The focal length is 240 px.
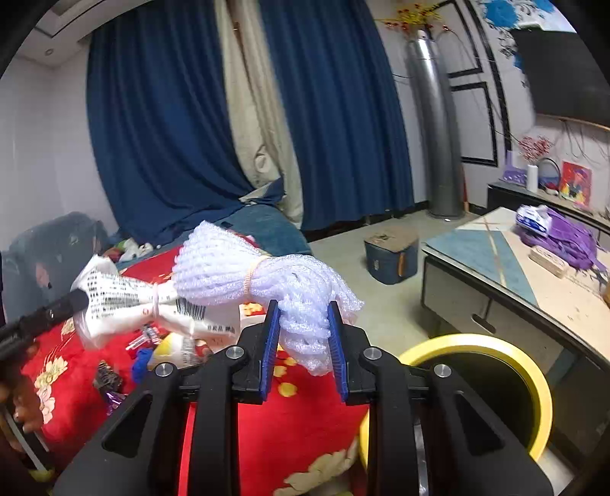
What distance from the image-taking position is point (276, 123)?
5.109ft

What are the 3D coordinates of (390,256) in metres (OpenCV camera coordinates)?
(0.471, 0.030, 1.200)

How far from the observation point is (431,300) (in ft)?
2.559

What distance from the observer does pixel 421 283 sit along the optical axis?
47.95 inches

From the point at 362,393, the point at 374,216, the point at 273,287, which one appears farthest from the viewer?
the point at 374,216

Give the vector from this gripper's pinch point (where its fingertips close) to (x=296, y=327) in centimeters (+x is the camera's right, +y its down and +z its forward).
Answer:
(-0.4, -0.2, -2.7)

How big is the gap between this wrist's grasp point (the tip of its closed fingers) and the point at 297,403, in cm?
13.1

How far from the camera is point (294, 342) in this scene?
110 millimetres

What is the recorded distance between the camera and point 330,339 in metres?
0.100

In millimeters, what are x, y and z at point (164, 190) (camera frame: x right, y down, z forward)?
(-1027, -441, 1470)

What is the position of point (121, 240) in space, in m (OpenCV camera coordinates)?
(-1.464, -0.081, 1.467)

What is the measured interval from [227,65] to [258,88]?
0.322 m

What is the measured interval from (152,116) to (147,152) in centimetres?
30.0

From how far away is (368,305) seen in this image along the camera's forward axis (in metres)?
1.170

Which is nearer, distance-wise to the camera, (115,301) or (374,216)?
(115,301)

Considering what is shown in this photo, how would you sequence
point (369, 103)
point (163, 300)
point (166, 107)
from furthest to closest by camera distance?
point (369, 103)
point (166, 107)
point (163, 300)

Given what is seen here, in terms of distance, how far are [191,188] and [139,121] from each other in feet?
2.414

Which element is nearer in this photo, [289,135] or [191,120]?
[191,120]

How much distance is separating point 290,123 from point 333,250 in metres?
1.086

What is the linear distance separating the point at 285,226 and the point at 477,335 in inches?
38.62

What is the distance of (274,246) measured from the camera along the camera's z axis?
101.3 cm

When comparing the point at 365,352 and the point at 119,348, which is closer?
the point at 365,352

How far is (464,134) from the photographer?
165.3 cm

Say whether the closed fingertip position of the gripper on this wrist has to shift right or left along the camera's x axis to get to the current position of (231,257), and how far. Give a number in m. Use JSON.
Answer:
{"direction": "left", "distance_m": 0.048}

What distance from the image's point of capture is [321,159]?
1809mm

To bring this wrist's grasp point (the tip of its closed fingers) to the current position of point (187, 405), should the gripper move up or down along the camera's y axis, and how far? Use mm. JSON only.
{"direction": "down", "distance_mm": 17}

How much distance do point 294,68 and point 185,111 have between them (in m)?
0.911
